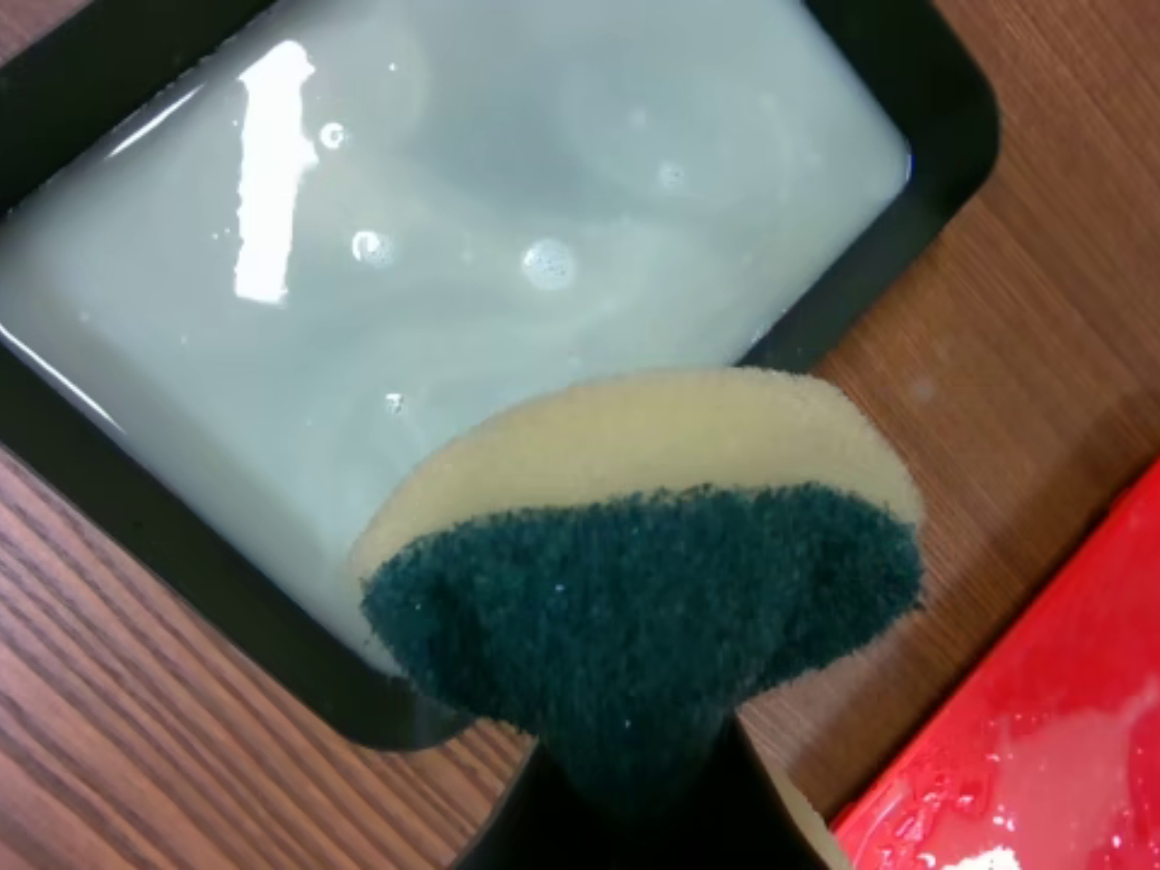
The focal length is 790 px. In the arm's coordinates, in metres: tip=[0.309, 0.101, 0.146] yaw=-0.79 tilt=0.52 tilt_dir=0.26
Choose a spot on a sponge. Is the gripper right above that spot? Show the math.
Sponge: at (646, 581)
Spot straight below the gripper: (639, 715)
Offset right in the picture ≈ -0.006 m
Offset up in the picture ≈ 0.022 m
Picture right, in the arm's axes = (cos(yaw), sin(yaw)) = (cos(-0.79), sin(-0.79)) = (0.704, -0.710)
Picture up, in the arm's axes = (-sin(yaw), cos(yaw)) = (0.710, 0.704)
Move = offset right · picture right + offset up · picture up = -0.006 · (0.704, -0.710) + 0.022 · (0.710, 0.704) = (0.011, 0.020) m
Goal = tip + move = (0.309, 0.101) + (0.011, 0.020) = (0.320, 0.121) m
Length of the move = √(0.011² + 0.020²) = 0.023 m
Lined up (within 0.02 m)? 0.023 ≥ 0.02, so no
